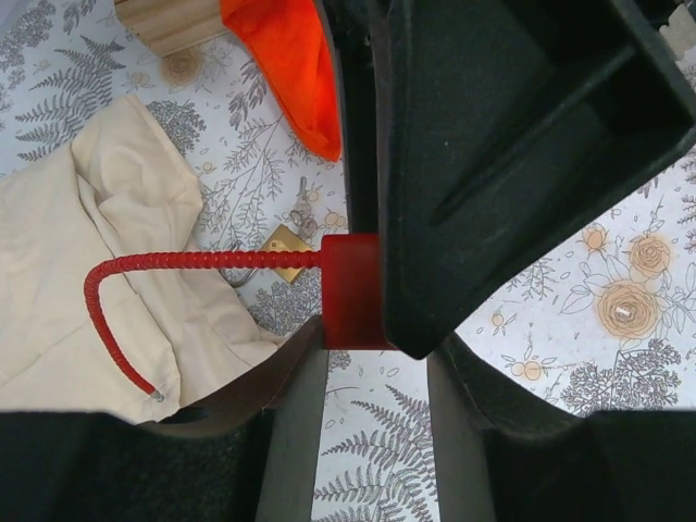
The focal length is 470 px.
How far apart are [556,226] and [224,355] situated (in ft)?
0.850

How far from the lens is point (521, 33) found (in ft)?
0.283

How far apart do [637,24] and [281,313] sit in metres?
0.315

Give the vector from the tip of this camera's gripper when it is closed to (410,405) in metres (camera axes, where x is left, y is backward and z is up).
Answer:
(-0.035, -0.181, -0.083)

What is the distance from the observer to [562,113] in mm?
85

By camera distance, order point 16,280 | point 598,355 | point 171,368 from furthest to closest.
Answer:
1. point 16,280
2. point 171,368
3. point 598,355

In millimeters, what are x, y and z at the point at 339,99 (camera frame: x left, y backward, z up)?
(2, -140, 48)

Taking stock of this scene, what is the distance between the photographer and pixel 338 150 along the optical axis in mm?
368

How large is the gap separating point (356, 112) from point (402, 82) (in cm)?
5.8

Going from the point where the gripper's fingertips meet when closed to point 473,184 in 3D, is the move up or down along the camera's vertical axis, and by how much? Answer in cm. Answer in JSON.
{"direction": "up", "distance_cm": 3.6}

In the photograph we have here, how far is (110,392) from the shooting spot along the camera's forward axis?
331 mm

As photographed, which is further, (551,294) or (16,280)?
(16,280)

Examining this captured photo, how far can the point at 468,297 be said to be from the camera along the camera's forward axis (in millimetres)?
107

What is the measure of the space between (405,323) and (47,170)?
36.4 centimetres

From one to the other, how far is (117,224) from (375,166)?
0.265 meters

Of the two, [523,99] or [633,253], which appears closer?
[523,99]

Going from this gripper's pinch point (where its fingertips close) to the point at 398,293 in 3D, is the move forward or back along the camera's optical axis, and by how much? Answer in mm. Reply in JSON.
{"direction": "back", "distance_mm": 45}

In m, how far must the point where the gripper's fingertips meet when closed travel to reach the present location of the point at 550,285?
0.218

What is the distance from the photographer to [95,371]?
33.2 centimetres

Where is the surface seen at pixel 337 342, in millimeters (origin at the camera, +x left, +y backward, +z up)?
(3, -131, -23)

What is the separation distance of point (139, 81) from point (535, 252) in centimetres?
42.8

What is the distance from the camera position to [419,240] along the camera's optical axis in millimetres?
100

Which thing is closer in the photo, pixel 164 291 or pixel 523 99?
pixel 523 99

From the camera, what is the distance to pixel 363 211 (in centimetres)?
15.0

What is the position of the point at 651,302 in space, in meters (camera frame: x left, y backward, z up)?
(-0.209, -0.303, -0.029)

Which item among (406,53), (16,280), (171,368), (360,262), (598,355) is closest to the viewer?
(406,53)

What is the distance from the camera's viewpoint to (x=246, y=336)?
0.315m
